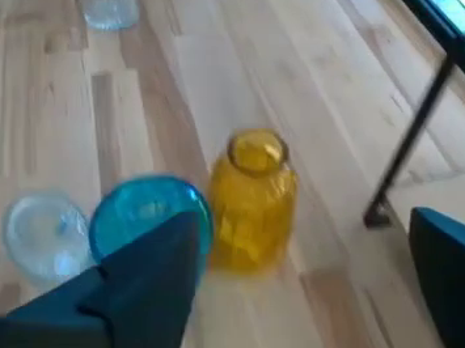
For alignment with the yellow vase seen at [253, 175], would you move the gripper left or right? left
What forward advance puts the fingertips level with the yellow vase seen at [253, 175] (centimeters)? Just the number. 12.8
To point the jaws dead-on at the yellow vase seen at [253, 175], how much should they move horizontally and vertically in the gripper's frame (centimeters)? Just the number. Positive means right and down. -1.8, 4.1
